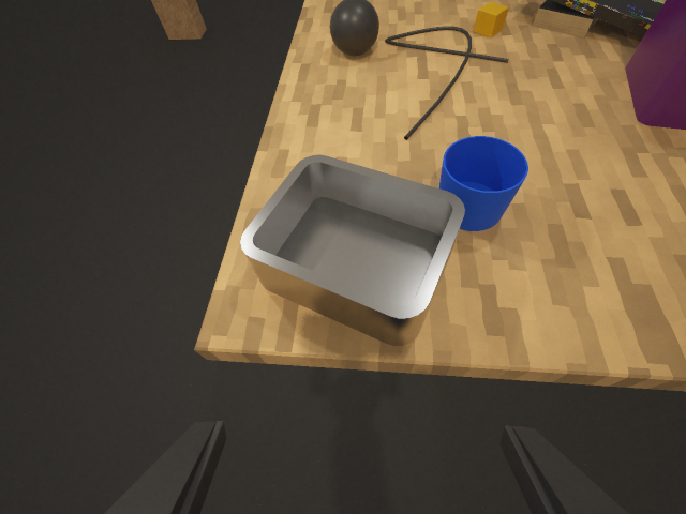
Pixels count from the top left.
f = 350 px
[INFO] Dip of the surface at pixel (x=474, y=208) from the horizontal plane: 86 deg
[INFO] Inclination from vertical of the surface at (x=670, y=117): 0 deg
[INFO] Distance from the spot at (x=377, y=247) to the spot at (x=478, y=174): 13 centimetres
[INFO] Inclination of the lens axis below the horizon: 57 deg
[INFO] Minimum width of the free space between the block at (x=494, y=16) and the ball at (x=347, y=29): 14 centimetres
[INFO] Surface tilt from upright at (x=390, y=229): 90 deg
